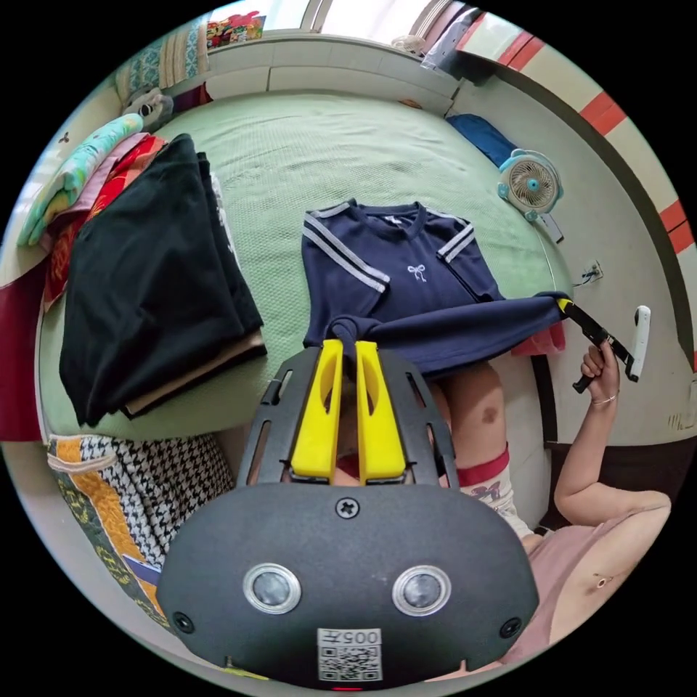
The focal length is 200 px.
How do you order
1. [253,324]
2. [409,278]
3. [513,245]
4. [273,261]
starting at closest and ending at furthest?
[253,324]
[273,261]
[409,278]
[513,245]

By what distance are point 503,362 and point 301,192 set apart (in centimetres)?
154.6

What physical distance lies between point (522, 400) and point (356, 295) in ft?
5.353

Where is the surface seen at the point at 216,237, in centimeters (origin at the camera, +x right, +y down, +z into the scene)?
(-22.4, -19.2, 25.9)

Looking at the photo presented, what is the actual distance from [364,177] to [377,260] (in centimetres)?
32.7

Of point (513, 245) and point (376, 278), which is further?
point (513, 245)

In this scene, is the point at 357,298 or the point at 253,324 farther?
the point at 357,298

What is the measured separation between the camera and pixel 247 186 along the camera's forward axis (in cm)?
39.3

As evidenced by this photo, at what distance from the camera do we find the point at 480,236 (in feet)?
1.791

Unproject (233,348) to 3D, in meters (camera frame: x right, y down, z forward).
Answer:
(-0.202, -0.008, 0.310)

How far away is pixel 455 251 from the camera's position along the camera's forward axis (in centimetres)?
48.3

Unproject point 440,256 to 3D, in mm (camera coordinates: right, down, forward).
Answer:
(235, -258, 479)

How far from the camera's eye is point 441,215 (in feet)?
1.619

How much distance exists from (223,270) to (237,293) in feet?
0.147

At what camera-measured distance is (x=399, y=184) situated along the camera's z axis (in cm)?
51.4

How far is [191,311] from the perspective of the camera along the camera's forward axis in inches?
8.86

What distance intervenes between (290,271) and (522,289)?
0.774 metres

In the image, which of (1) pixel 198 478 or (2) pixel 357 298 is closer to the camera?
(2) pixel 357 298

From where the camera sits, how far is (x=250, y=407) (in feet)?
1.231

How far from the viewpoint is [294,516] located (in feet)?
0.147

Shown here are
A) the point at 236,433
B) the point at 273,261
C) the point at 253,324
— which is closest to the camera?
the point at 253,324

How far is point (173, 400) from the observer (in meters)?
0.305

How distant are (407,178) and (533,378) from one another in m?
1.736
